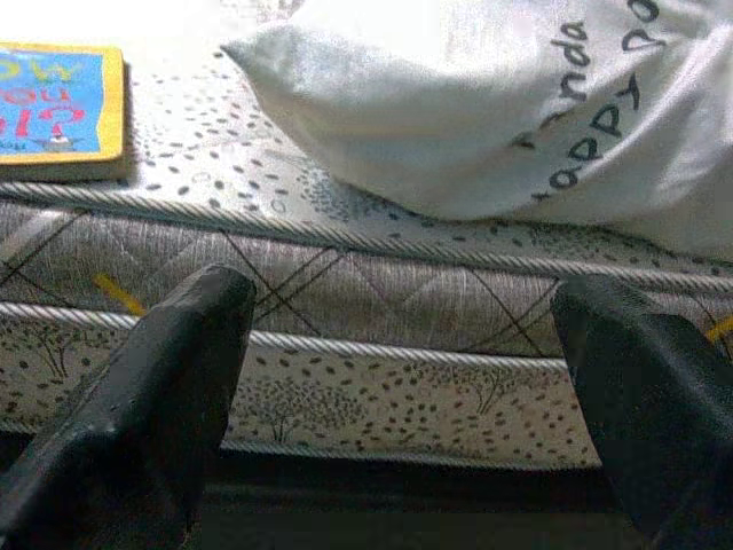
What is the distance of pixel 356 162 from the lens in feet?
0.83

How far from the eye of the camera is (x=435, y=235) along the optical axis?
0.972 feet

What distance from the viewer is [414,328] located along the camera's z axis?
28.7cm

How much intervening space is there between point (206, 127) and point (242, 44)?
146 millimetres

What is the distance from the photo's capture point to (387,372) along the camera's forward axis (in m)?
0.31

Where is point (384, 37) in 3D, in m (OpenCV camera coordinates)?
(0.008, -0.116, 0.232)

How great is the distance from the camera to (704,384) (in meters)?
0.06

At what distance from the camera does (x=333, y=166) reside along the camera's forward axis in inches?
10.91

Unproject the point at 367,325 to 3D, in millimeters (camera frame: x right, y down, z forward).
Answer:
(-1, 34, 286)

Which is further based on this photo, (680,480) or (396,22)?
(396,22)

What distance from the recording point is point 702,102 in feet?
0.81

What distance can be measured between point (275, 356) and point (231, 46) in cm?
18.0

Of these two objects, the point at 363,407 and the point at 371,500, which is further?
the point at 371,500

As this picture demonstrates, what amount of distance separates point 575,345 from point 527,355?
225mm

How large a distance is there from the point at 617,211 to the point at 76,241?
12.32 inches

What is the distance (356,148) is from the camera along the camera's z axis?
0.791ft

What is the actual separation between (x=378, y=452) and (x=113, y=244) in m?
0.26

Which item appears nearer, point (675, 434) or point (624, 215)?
point (675, 434)

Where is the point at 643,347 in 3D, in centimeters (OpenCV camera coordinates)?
(4.1, 1.2, 7.0)

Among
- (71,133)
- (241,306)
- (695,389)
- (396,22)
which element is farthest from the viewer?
(71,133)

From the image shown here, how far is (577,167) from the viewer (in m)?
0.26

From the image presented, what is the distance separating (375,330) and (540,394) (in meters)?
0.13

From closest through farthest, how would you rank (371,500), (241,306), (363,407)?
(241,306) → (363,407) → (371,500)
